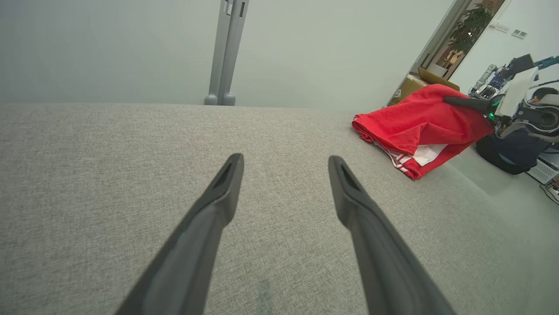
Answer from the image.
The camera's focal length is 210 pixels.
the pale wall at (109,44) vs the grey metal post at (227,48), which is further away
The grey metal post.
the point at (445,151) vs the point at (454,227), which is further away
The point at (445,151).
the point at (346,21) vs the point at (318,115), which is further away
The point at (346,21).
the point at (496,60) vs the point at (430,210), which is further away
The point at (496,60).
